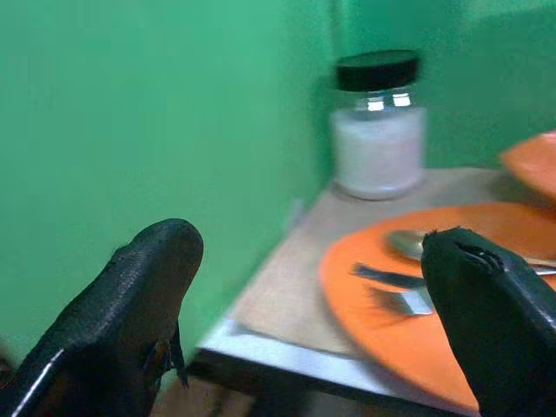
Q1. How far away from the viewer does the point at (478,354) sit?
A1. Roughly 0.073 meters

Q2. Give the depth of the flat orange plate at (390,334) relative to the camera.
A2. Roughly 0.254 meters

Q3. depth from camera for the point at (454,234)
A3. Roughly 0.088 meters

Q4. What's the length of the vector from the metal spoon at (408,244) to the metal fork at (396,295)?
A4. Roughly 0.062 meters

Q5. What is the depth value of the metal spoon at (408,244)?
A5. Roughly 0.327 meters

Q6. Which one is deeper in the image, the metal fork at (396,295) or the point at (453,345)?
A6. The metal fork at (396,295)

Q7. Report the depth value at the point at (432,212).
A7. Roughly 0.382 meters

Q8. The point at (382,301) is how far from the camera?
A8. Roughly 0.284 meters

